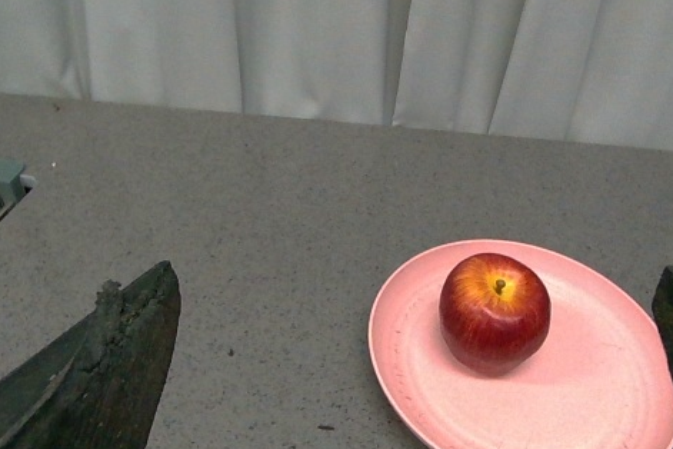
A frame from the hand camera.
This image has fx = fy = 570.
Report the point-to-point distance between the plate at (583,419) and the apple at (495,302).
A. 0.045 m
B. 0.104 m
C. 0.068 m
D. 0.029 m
B
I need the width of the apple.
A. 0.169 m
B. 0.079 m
B
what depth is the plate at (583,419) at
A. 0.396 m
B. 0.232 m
A
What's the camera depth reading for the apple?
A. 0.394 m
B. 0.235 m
A
